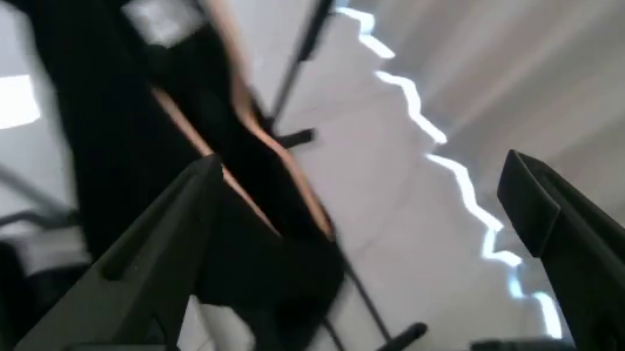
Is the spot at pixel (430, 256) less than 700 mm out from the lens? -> No.
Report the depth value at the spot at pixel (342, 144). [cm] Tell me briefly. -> The spot at pixel (342, 144) sits 134.7 cm from the camera.
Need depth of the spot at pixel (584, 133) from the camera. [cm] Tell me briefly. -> The depth of the spot at pixel (584, 133) is 99.2 cm.
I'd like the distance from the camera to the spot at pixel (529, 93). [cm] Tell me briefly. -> The camera sees the spot at pixel (529, 93) at a depth of 109.7 cm.
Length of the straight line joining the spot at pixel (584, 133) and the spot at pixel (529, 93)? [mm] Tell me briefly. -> The distance from the spot at pixel (584, 133) to the spot at pixel (529, 93) is 193 mm.
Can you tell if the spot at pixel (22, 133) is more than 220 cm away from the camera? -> No.
